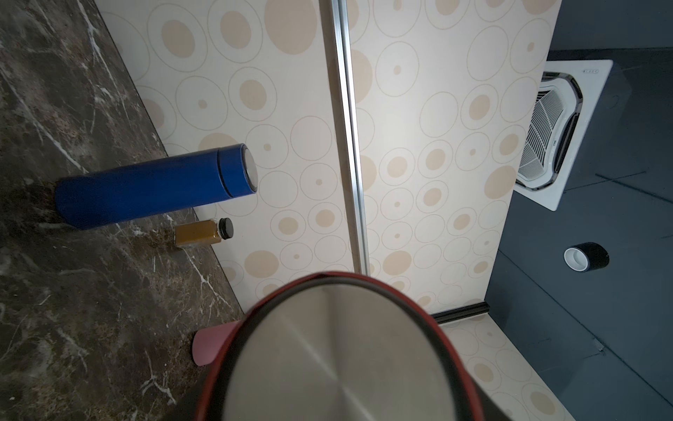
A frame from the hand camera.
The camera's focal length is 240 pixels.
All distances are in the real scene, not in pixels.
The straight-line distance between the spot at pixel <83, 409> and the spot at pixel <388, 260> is 74 cm.
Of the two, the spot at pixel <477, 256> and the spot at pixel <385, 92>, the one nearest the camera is the spot at pixel <385, 92>.
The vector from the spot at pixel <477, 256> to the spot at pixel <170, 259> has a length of 95 cm.
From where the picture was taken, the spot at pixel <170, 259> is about 46 cm away.
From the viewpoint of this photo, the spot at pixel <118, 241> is 35 cm away.
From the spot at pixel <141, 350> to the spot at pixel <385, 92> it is 66 cm.
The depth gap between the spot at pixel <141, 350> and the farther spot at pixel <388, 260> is 47 cm.
